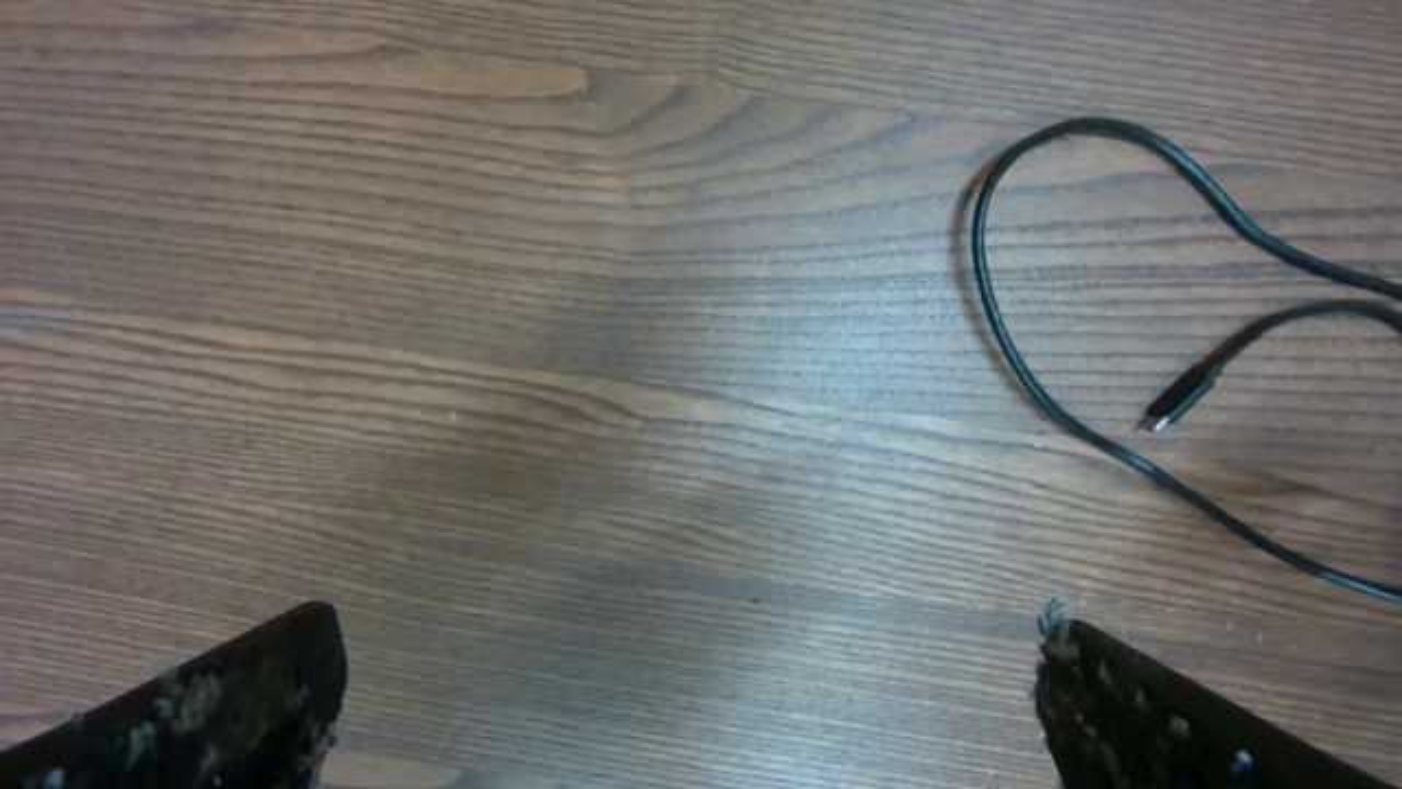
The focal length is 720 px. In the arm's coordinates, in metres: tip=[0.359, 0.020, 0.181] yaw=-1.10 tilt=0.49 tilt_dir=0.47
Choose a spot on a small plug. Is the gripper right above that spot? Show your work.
Small plug: at (1194, 382)
Going straight down, the gripper lands at: (701, 498)
Offset right in the image ≈ 0.194 m
Offset up in the image ≈ 0.047 m
Image right, in the arm's axes = (cos(yaw), sin(yaw)) = (cos(-1.10), sin(-1.10)) = (0.454, -0.891)
Image up, in the arm's axes = (-sin(yaw), cos(yaw)) = (0.891, 0.454)
Move = offset right × image right + offset up × image up = 0.194 × (0.454, -0.891) + 0.047 × (0.891, 0.454) = (0.130, -0.152) m
Goal = tip + move = (0.359, 0.020) + (0.130, -0.152) = (0.489, -0.132) m
Length of the move = √(0.130² + (-0.152)²) = 0.200 m
Lined up (within 0.02 m)? 0.200 ≥ 0.02, so no
